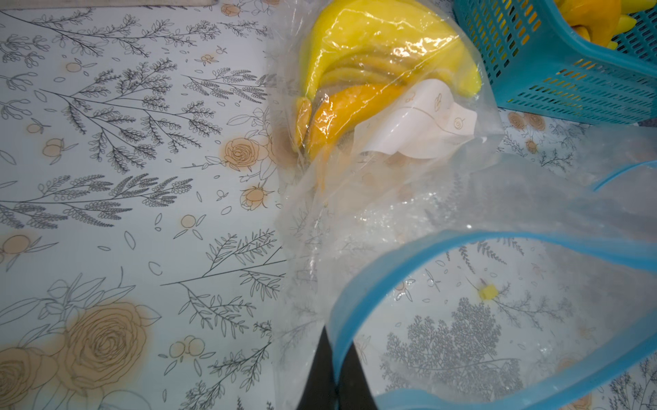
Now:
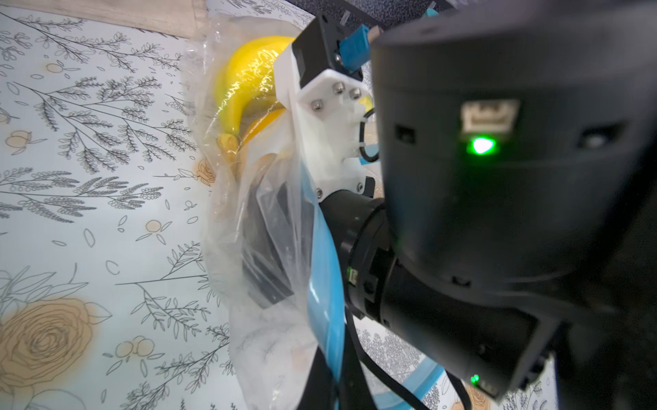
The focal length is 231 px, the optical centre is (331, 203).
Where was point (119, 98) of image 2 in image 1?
[137, 89]
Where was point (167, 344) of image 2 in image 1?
[217, 343]
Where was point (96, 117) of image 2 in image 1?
[119, 113]
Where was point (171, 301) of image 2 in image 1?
[216, 299]
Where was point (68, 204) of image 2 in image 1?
[106, 208]
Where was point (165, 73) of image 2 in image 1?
[179, 51]
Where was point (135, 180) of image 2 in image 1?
[165, 175]
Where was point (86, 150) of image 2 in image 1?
[114, 149]
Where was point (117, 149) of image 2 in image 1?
[143, 144]
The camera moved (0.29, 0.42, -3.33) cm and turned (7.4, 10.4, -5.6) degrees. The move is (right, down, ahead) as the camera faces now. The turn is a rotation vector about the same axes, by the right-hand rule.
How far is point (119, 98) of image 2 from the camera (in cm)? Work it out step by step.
Match in image 1: (137, 89)
Lens distortion: small, but non-square pixels can throw off triangulation
Estimated depth: about 20.0 cm
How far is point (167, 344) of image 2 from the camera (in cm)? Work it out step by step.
Match in image 1: (217, 343)
Lens distortion: small, but non-square pixels can throw off triangulation
Estimated depth: about 15.2 cm
